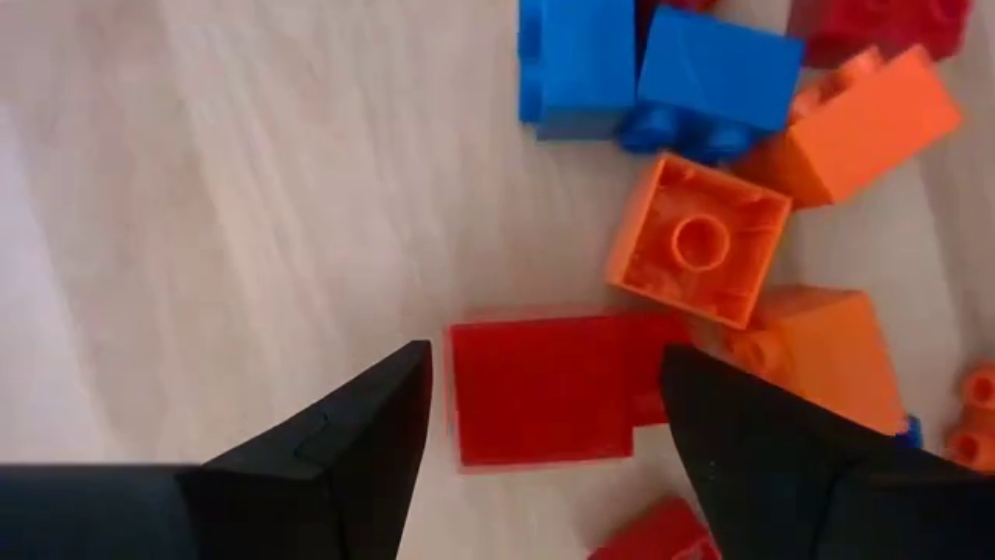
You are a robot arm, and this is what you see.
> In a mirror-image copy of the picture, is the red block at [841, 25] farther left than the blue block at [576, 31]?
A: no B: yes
B
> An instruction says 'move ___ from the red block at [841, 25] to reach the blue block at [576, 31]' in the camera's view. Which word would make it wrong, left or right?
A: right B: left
A
